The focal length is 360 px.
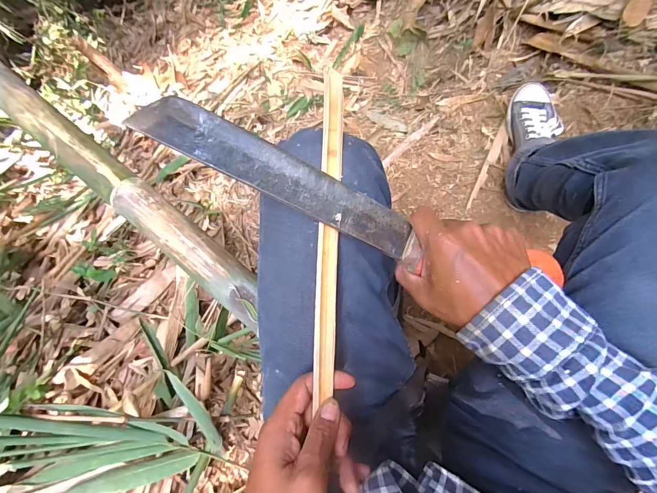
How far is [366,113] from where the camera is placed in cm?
121.6

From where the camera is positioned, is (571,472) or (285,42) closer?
(571,472)

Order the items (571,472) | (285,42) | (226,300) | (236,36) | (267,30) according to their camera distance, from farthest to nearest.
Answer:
(236,36) > (267,30) > (285,42) > (226,300) > (571,472)

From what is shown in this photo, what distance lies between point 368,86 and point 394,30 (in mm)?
193

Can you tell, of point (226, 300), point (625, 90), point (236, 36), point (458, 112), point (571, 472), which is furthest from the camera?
point (236, 36)

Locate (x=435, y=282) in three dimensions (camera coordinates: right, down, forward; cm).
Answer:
(8.5, 2.9, 28.2)

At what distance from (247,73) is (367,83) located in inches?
27.66

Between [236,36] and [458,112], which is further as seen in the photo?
[236,36]

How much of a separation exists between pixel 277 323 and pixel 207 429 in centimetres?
33.2

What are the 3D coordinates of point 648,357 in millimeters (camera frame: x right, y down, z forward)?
(266, 92, 297)

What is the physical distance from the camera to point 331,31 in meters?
1.541

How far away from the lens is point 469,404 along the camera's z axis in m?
0.376

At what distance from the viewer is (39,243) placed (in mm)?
1391

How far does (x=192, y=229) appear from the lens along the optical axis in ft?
2.020

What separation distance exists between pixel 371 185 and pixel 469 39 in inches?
36.35

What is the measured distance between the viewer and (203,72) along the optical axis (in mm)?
1978

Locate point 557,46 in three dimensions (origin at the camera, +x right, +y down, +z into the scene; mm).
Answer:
(496, -435, 775)

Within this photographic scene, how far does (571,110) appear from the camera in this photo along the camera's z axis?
0.740 m

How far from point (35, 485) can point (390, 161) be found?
3.226ft

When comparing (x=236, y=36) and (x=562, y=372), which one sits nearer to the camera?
(x=562, y=372)

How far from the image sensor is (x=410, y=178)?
3.012 ft

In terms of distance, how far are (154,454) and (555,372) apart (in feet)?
2.102

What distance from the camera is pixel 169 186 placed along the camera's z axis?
4.118ft
